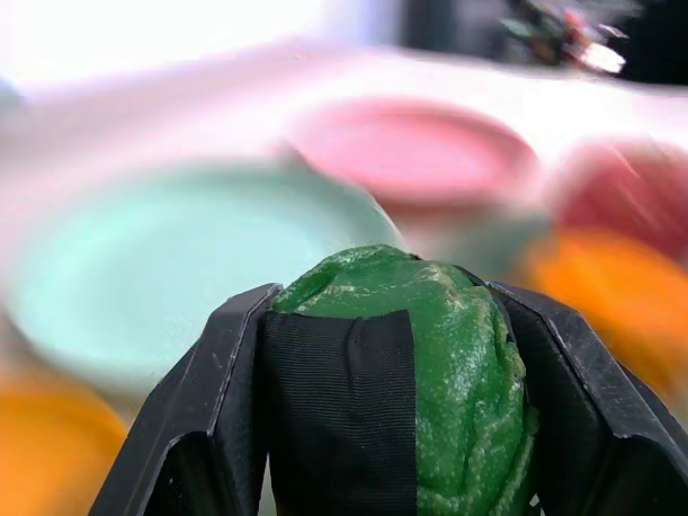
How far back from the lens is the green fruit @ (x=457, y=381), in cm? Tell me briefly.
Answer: Roughly 6.3 cm from the viewpoint.
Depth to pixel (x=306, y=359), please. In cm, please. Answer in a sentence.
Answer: That's 7.0 cm.
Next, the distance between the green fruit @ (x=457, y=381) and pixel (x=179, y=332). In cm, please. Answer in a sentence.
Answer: They're about 17.3 cm apart.
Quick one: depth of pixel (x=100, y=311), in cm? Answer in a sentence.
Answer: It's roughly 21.6 cm from the lens.
